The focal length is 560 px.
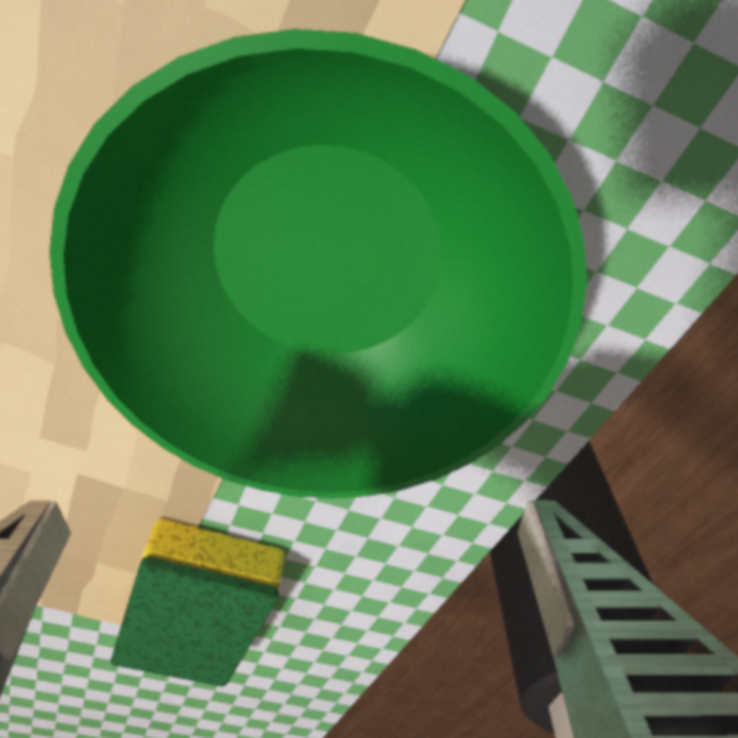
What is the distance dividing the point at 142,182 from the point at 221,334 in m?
0.053

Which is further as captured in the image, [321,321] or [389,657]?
[389,657]

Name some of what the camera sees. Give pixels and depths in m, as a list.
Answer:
- bowl (318,264): 0.161 m
- sponge (196,603): 0.231 m

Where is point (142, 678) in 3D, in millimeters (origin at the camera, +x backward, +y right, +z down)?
(-329, -134, 183)

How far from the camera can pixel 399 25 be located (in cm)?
12.9

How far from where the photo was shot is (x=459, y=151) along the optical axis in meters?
0.128

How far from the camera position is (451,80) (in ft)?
0.329

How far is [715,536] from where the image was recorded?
1.400 m

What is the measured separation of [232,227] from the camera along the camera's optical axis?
0.505ft

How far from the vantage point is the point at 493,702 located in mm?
1965

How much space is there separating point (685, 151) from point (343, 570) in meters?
0.211

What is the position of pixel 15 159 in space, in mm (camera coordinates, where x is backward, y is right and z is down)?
(-146, -94, -56)

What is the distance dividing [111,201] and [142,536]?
0.555 feet

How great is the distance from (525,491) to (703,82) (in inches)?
5.93

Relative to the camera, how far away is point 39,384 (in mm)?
193

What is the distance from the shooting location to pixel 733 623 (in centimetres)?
164.4
